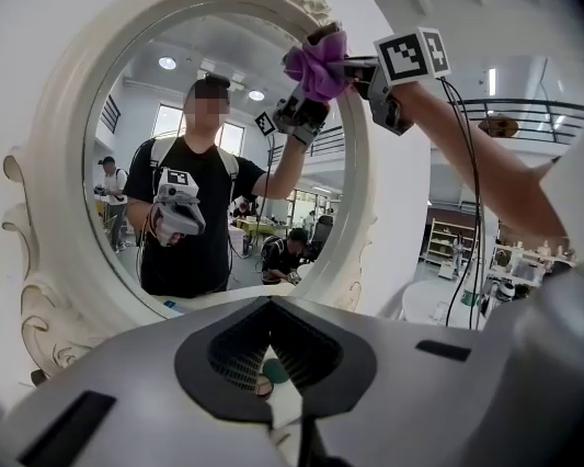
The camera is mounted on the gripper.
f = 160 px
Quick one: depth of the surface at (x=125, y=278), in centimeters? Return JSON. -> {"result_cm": 13.4}
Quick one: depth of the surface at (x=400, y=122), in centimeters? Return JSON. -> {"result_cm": 22.1}
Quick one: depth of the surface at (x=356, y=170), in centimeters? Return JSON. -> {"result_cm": 35.5}
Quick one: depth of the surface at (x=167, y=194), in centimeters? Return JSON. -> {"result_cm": 28.8}
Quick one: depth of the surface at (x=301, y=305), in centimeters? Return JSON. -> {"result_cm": 9.9}
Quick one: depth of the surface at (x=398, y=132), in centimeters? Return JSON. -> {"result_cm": 22.9}
